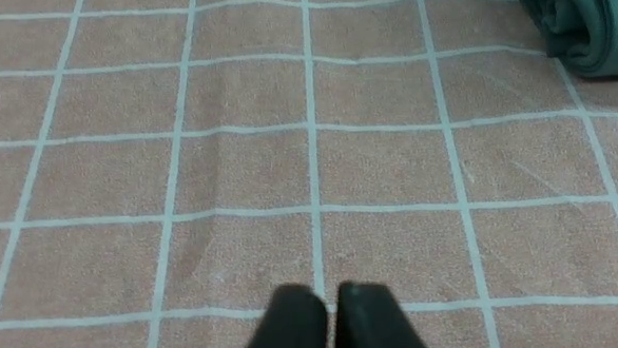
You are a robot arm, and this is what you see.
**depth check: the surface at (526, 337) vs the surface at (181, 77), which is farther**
The surface at (181, 77)

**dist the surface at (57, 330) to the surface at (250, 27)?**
15.4 cm

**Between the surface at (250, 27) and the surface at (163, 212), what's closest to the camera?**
The surface at (163, 212)

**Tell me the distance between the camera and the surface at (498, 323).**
27.3 cm

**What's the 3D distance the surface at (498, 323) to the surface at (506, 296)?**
1.0 cm

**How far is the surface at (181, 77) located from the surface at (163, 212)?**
7.0 cm

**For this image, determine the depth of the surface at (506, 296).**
28.0 cm

